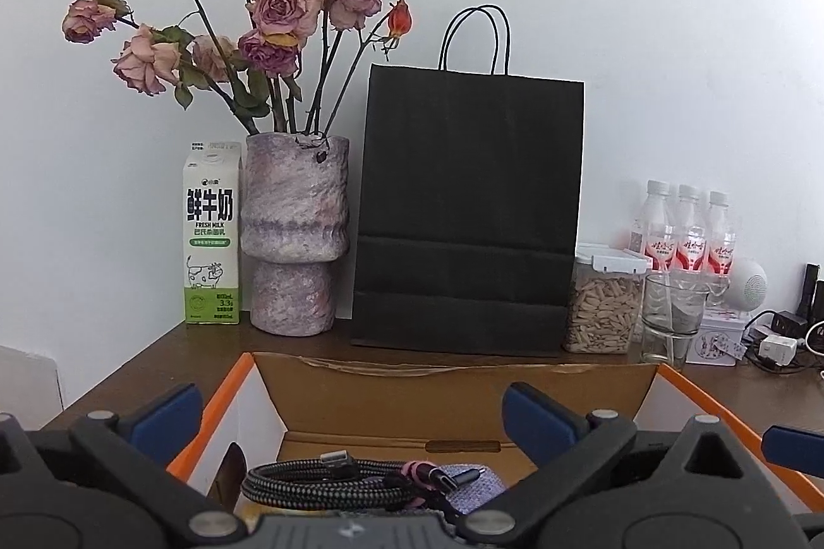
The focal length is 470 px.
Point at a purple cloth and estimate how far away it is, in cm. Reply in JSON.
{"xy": [474, 492], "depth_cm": 21.3}
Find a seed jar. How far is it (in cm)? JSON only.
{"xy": [604, 299], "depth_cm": 51.9}
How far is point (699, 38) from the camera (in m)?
0.524
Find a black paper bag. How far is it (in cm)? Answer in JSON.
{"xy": [468, 214], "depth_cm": 52.1}
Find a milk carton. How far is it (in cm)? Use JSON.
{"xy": [212, 239], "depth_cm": 57.5}
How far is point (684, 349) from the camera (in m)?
0.479
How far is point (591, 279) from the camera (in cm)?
51.6
